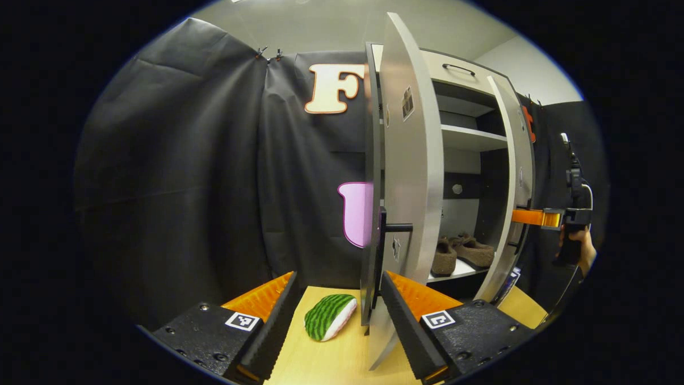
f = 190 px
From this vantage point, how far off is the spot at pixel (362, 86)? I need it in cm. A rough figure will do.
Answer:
62
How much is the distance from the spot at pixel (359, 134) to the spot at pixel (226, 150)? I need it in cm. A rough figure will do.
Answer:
47
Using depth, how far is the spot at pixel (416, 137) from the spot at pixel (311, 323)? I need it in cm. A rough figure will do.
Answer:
64
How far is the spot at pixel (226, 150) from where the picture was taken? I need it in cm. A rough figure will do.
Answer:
48
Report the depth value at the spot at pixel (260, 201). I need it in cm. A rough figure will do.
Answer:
66
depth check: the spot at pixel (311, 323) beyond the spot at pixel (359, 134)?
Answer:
Nope.
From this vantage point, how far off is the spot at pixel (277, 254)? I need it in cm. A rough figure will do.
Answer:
69
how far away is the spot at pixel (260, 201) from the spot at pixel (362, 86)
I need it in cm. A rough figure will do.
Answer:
67
